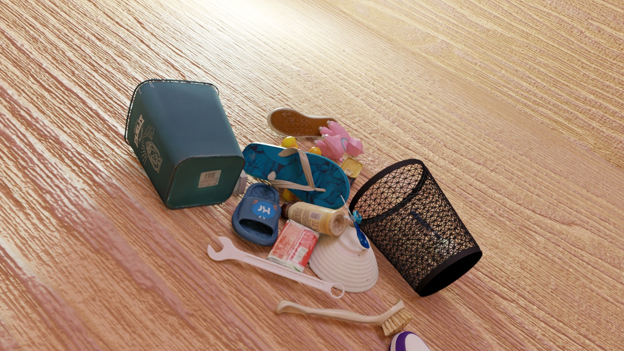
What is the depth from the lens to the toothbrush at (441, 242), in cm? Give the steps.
Opposite edges: (410, 213), (455, 247)
Real size across the view ≈ 15.3 cm
Size in the image = √((455 − 410)² + (247 − 213)²) = 56 px
Focal length ≈ 450 px
Depth = focal length × real size / size in the image = 450 × 15.3 / 56 = 122.9 cm
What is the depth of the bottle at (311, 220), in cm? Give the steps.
Opposite edges: (281, 212), (347, 225)
Real size across the view ≈ 14.6 cm
Size in the image = √((347 − 281)² + (225 − 212)²) = 67 px
Depth = focal length × real size / size in the image = 450 × 14.6 / 67 = 98.1 cm
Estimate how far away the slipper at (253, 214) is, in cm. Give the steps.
Opposite edges: (257, 183), (257, 244)
Real size across the view ≈ 13.5 cm
Size in the image = 244 − 183 = 61 px
Depth = focal length × real size / size in the image = 450 × 13.5 / 61 = 99.6 cm
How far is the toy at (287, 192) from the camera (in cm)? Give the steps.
Opposite edges: (314, 146), (284, 200)
Real size across the view ≈ 15.1 cm
Size in the image = √((314 − 284)² + (200 − 146)²) = 62 px
Depth = focal length × real size / size in the image = 450 × 15.1 / 62 = 109.6 cm
